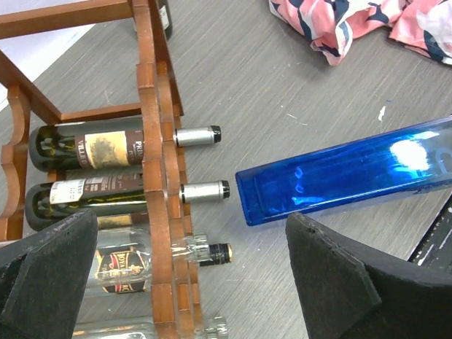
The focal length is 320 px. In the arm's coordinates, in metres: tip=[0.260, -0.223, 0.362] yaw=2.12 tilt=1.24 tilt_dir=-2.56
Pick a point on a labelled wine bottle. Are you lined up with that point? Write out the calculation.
Labelled wine bottle: pixel (127, 333)
Where the gripper would land if lowered vertically: (216, 271)
Offset right in the picture ≈ -0.081 m
Offset up in the picture ≈ -0.069 m
Picture right, in the arm's axes = (cos(yaw), sin(yaw)) = (cos(2.12), sin(2.12)) = (-0.522, 0.853)
Picture up, in the arm's axes = (-sin(yaw), cos(yaw)) = (-0.853, -0.522)
Move = offset right × picture right + offset up × picture up = -0.081 × (-0.522, 0.853) + (-0.069) × (-0.853, -0.522) = (0.101, -0.033) m
Target = tip + move = (0.260, -0.223) + (0.101, -0.033) = (0.361, -0.256) m
Distance to move = √(0.101² + (-0.033)²) = 0.106 m
Lined up (within 0.02 m)? 0.106 ≥ 0.02, so no
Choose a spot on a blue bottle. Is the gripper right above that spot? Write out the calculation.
Blue bottle: pixel (421, 158)
Where the gripper would land if lowered vertically: (216, 271)
Offset right in the picture ≈ 0.200 m
Offset up in the picture ≈ 0.082 m
Picture right, in the arm's axes = (cos(yaw), sin(yaw)) = (cos(2.12), sin(2.12)) = (-0.522, 0.853)
Picture up, in the arm's axes = (-sin(yaw), cos(yaw)) = (-0.853, -0.522)
Move = offset right × picture right + offset up × picture up = 0.200 × (-0.522, 0.853) + 0.082 × (-0.853, -0.522) = (-0.174, 0.128) m
Target = tip + move = (0.260, -0.223) + (-0.174, 0.128) = (0.086, -0.095) m
Distance to move = √((-0.174)² + 0.128²) = 0.216 m
Lined up (within 0.02 m)? 0.216 ≥ 0.02, so no
